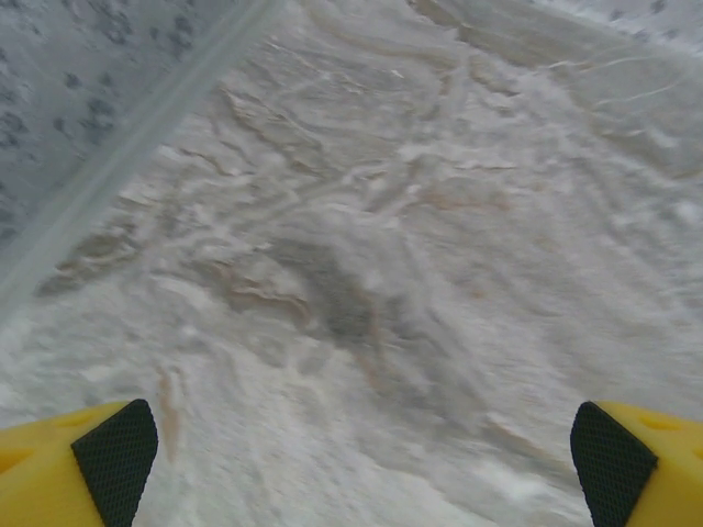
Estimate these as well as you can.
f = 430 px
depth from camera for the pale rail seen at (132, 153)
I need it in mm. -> 315
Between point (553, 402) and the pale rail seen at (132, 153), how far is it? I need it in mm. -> 330
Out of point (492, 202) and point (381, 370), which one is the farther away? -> point (492, 202)
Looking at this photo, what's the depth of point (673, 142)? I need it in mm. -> 336
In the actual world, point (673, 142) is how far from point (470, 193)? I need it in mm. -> 178
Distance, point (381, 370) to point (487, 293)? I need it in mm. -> 85
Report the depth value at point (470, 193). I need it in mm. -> 306
